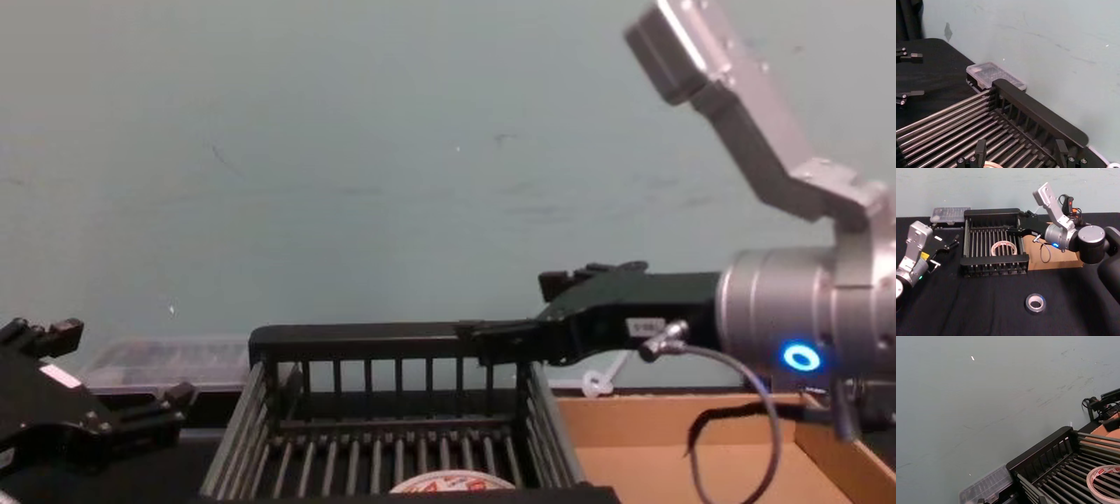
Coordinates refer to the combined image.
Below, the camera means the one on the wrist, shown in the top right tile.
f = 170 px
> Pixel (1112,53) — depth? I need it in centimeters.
27.1 centimeters.
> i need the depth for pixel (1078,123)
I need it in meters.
0.357 meters.
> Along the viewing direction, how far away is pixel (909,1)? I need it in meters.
0.810 meters.
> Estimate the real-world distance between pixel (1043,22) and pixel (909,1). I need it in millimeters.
731 millimeters.
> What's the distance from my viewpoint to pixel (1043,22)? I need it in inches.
14.0 inches.
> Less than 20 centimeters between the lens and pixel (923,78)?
No.
